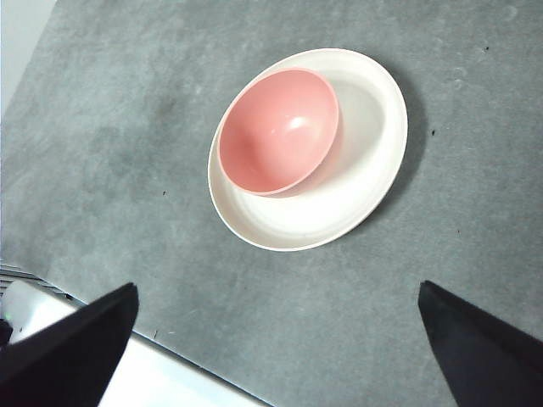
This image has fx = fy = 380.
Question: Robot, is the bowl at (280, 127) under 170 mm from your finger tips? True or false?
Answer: False.

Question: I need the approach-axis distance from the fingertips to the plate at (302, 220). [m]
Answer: Estimated 0.215 m.

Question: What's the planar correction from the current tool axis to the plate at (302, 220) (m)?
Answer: Move 0.022 m right and 0.069 m down.

